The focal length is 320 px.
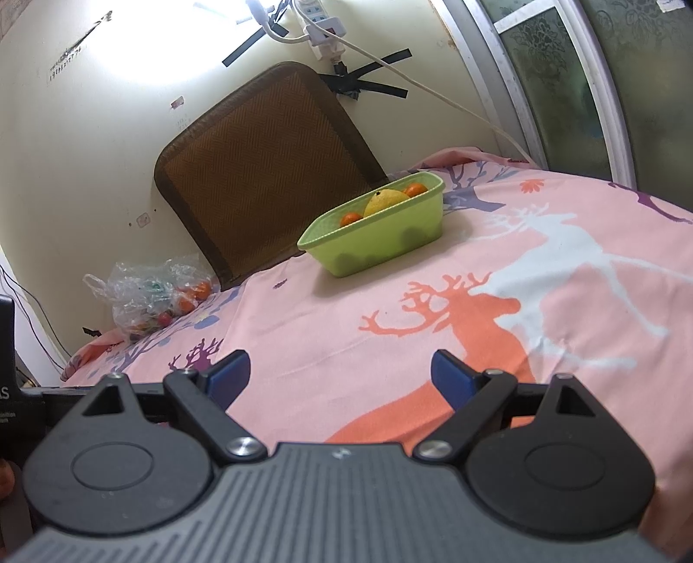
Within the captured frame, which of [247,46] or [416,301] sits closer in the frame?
[416,301]

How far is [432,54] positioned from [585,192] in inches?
17.57

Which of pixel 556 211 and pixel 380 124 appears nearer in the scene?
pixel 556 211

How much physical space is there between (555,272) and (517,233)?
77 mm

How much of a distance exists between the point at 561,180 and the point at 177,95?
26.09 inches

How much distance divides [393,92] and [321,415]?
22.45 inches

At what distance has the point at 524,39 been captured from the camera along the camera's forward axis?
363mm

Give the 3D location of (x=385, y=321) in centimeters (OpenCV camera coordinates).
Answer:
(3.5, 3.4, 23.8)

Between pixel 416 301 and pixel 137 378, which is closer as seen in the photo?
pixel 416 301

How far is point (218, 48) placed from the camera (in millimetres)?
483

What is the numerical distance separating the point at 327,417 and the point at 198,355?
0.740ft

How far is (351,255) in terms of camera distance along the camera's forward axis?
0.330 m

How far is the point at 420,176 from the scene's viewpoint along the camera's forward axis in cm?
42.1

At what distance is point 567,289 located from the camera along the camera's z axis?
0.533 feet

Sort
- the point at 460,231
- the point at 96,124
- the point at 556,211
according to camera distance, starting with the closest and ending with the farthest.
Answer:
the point at 556,211, the point at 460,231, the point at 96,124

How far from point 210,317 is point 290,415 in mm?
309

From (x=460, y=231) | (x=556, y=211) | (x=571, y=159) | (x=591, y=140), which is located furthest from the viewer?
(x=571, y=159)

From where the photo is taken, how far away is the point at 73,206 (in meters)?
0.564

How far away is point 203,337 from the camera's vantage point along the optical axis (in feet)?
1.288

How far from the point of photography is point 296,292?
0.380 m

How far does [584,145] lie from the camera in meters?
0.392

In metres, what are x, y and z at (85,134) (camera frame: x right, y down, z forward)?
(-0.576, -0.321, 0.510)

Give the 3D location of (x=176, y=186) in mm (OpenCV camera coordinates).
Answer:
(-322, -176, 565)
